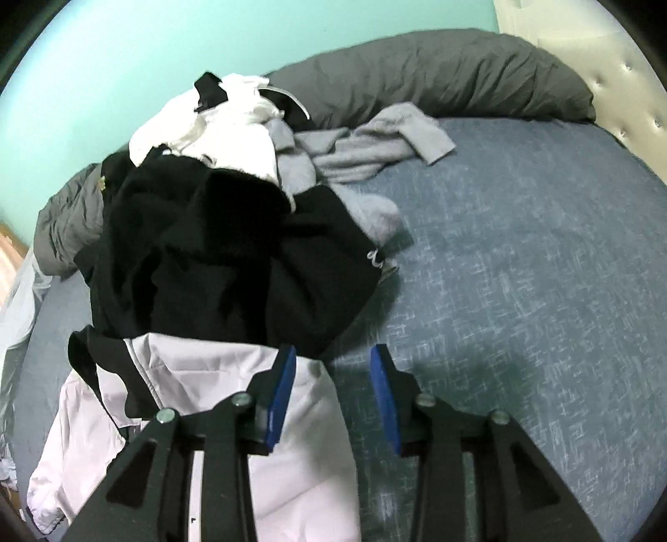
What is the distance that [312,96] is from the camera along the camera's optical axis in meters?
0.364

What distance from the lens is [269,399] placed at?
80 mm

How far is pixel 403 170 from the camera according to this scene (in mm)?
328

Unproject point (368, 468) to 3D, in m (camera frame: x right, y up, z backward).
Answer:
(0.026, -0.132, -0.148)

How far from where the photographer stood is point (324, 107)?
0.368 m

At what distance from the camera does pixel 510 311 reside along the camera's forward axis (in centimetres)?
18.4

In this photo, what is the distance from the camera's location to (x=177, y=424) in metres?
0.063

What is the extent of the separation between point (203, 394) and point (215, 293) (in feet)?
0.252

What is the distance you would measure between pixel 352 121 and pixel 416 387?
1.440ft

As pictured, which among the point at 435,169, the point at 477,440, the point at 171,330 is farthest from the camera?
the point at 435,169

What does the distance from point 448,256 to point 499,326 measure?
87mm

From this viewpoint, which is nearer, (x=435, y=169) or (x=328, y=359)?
(x=328, y=359)

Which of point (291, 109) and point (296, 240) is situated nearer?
point (296, 240)

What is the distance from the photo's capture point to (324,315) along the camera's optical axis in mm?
176

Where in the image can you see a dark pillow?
(437,76)

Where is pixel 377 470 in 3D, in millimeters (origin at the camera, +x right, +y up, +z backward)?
(32, -132, -145)

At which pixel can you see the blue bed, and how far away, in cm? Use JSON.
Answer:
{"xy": [520, 271], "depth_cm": 20.0}

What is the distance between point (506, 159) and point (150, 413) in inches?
21.56

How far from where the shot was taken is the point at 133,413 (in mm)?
153
